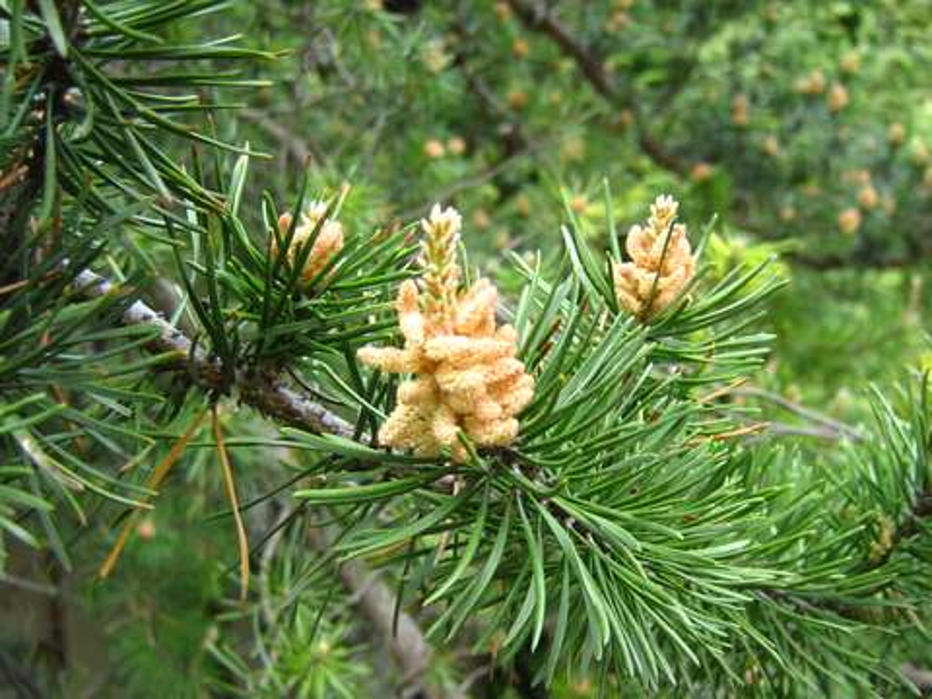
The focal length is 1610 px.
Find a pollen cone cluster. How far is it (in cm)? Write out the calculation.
Pixel: (451, 358)
Edges: (437, 206), (459, 461)
Apparent size = sqrt((459 - 437)^2 + (461 - 206)^2) = 256 px
Actual size: about 4.5 cm
Distance from the camera = focal length * actual size / apparent size = 1610 * 4.5 / 256 = 28.3 cm
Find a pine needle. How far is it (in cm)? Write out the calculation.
Pixel: (233, 505)
Edges: (214, 404), (245, 599)
Apparent size = sqrt((245 - 214)^2 + (599 - 404)^2) = 197 px
Actual size: about 3.9 cm
Distance from the camera = focal length * actual size / apparent size = 1610 * 3.9 / 197 = 31.9 cm
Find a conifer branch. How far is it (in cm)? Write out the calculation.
Pixel: (214, 371)
Edges: (74, 282), (352, 437)
Apparent size = sqrt((352 - 74)^2 + (437 - 282)^2) = 318 px
Actual size: about 6.4 cm
Distance from the camera = focal length * actual size / apparent size = 1610 * 6.4 / 318 = 32.4 cm
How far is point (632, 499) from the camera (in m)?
0.32
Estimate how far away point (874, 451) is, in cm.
39.4
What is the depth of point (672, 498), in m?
0.32
